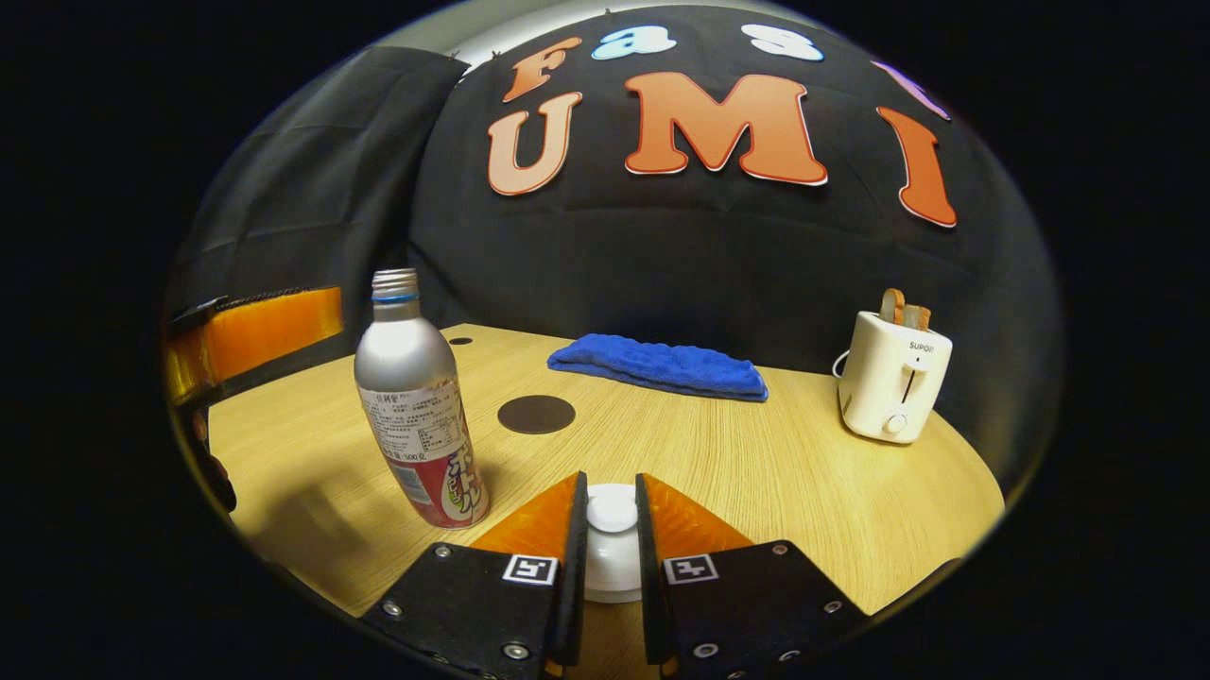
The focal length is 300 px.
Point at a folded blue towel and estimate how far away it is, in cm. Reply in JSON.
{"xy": [662, 366], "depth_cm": 48.9}
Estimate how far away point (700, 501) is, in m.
0.224
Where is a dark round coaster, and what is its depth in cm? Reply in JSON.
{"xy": [536, 414], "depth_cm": 37.1}
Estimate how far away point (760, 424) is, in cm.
35.5
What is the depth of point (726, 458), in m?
0.286
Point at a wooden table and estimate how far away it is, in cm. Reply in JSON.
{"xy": [775, 472], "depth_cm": 25.3}
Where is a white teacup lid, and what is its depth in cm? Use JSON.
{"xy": [612, 571], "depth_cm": 8.5}
